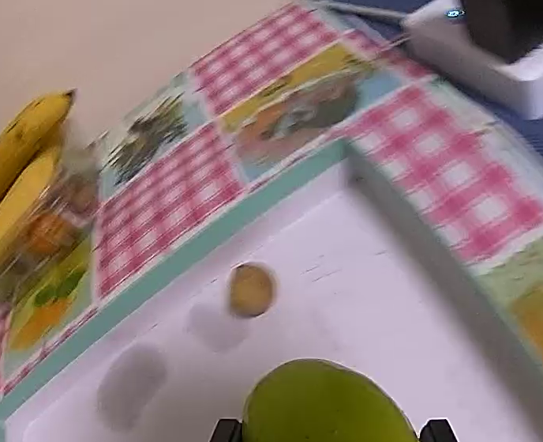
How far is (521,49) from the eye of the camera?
8.76 inches

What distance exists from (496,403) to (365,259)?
93 millimetres

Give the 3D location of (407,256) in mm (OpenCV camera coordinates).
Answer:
(62, 15, 215)

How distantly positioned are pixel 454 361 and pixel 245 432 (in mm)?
107

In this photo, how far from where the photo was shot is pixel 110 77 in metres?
0.47

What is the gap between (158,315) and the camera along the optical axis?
0.886ft

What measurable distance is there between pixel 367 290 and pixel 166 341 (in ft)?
0.38

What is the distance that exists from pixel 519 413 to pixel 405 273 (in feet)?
0.27

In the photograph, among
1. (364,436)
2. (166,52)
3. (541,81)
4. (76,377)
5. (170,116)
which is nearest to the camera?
(364,436)

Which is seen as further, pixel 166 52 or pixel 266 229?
pixel 166 52

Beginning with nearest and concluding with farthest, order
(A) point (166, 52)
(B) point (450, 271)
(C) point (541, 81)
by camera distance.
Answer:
1. (B) point (450, 271)
2. (C) point (541, 81)
3. (A) point (166, 52)

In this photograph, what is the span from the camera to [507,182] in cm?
21.5

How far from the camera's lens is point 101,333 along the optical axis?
0.27 meters

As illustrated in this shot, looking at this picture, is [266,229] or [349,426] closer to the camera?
[349,426]

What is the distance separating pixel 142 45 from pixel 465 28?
12.79 inches

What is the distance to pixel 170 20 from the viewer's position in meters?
0.45

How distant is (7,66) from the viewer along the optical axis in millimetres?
428

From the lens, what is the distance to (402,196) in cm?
20.5

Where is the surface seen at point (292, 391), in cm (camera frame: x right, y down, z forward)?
(0.4, 3.7, 10.2)

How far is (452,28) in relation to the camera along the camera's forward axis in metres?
0.27

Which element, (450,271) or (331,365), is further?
(450,271)

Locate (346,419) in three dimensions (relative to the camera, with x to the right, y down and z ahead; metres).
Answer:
(0.015, 0.041, 0.093)

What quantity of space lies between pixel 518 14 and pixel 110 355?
29.5cm
